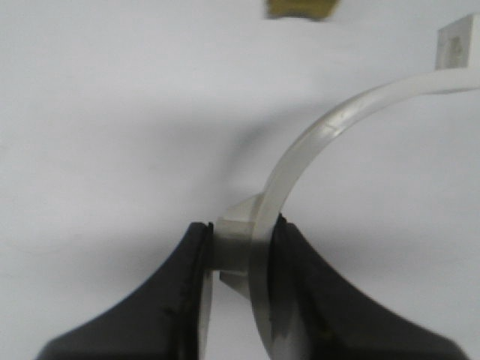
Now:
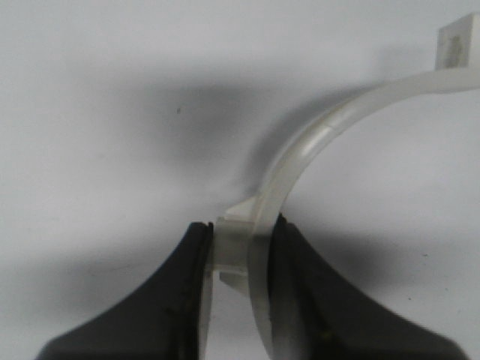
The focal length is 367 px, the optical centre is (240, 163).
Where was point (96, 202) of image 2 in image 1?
[435, 218]
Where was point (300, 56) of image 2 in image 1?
out of view
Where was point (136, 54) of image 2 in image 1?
[463, 122]
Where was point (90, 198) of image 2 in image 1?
[431, 215]
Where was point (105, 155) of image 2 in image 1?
[441, 187]
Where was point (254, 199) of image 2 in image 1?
moved
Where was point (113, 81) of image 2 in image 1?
[449, 139]
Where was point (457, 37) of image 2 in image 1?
moved
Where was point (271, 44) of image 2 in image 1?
out of view
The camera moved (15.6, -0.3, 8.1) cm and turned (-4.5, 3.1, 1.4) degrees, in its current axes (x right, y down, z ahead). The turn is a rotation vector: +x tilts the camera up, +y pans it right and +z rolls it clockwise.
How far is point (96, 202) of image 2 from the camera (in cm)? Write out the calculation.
Match in image 1: (435, 218)
Lens distortion: small
Corrected for the turn = (435, 218) rotated by (4.5, -3.1, -1.4) degrees = (410, 183)
Shift in x = 410 - 96 = 314 px
Pixels from centre = 410 - 240 = 170 px
Depth = (focal length · move right - pixels from centre · move ahead) / shift = (367 · 15.6 - 170 · 8.1) / 314 = (5725.2 - 1377) / 314 = 4348.2 / 314 = 13.8 cm
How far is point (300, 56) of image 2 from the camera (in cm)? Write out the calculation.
Match in image 1: out of view, so can't triangulate
Depth ≈ 14.8 cm
